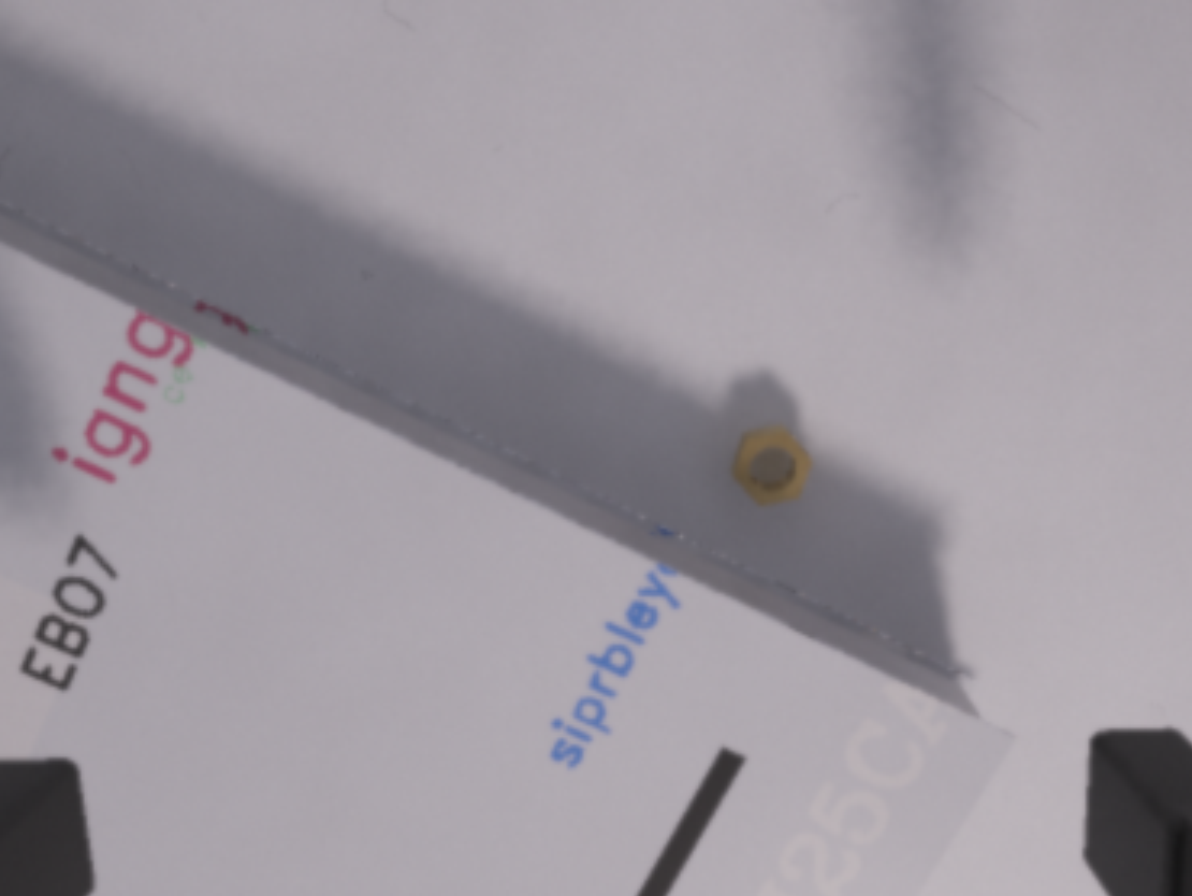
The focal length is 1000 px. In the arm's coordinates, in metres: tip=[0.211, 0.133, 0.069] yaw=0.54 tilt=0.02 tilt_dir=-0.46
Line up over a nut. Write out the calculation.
Nut: pixel (781, 485)
Going straight down, the gripper lands at: (600, 704)
Gap right in the image ~ 0.025 m
Gap up in the image ~ 0.025 m
Image right, in the arm's axes = (cos(yaw), sin(yaw)) = (cos(0.54), sin(0.54)) = (0.858, 0.514)
Image up, in the arm's axes = (-sin(yaw), cos(yaw)) = (-0.514, 0.858)
Move = gap right * image right + gap up * image up = 0.025 * (0.858, 0.514) + 0.025 * (-0.514, 0.858) = (0.009, 0.034) m
Target = tip + move = (0.211, 0.133) + (0.009, 0.034) = (0.220, 0.167) m
Distance to move = sqrt(0.009**2 + 0.034**2) = 0.035 m
Lined up before moving (within 0.02 m)? 0.035 >= 0.02, so no
